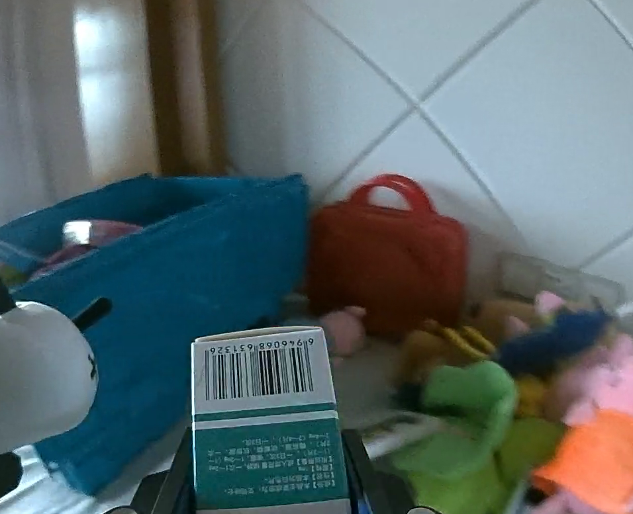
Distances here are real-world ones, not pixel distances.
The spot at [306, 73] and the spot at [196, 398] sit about 82.3 cm from each other.
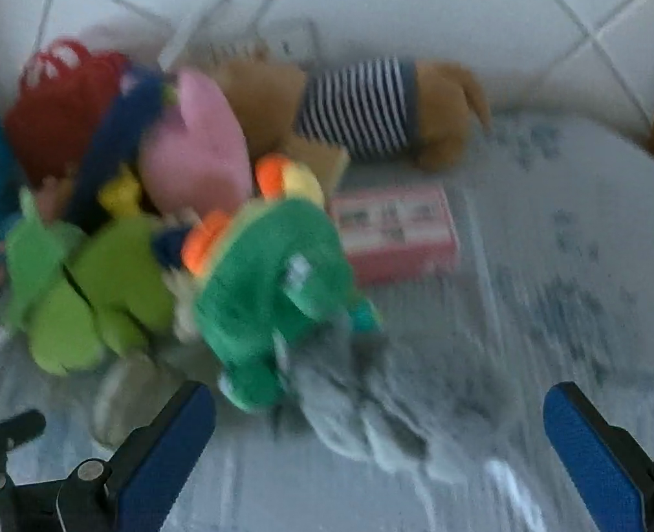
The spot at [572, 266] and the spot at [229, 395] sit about 34.7 cm from each other.
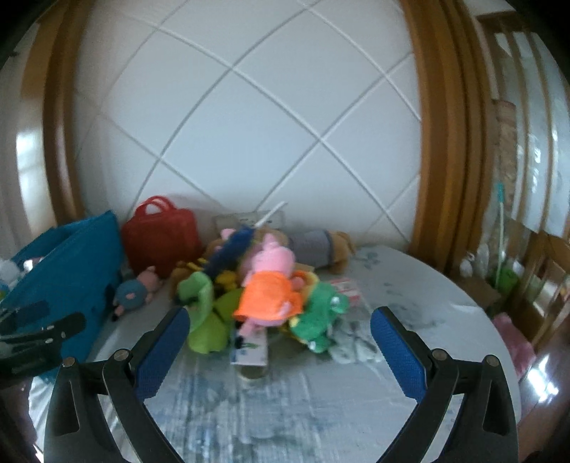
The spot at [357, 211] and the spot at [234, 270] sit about 56.8 cm from each other.
